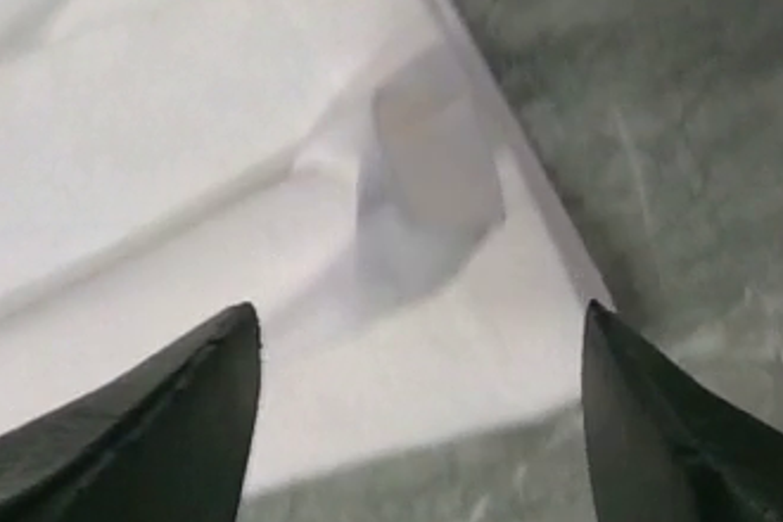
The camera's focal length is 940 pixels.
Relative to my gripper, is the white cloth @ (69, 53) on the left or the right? Left.
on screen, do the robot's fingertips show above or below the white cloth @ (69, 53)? Below.
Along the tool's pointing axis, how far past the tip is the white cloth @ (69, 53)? Roughly 66 mm.
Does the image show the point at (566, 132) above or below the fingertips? Above.
